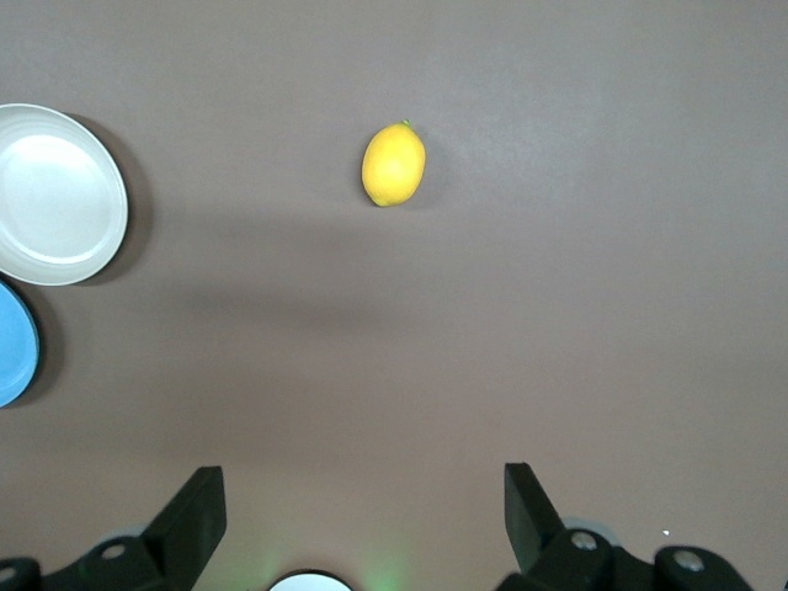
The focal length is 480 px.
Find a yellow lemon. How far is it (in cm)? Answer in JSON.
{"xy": [394, 163], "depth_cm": 49.2}
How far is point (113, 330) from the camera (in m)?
0.601
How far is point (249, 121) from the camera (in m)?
0.535
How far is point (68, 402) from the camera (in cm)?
62.7
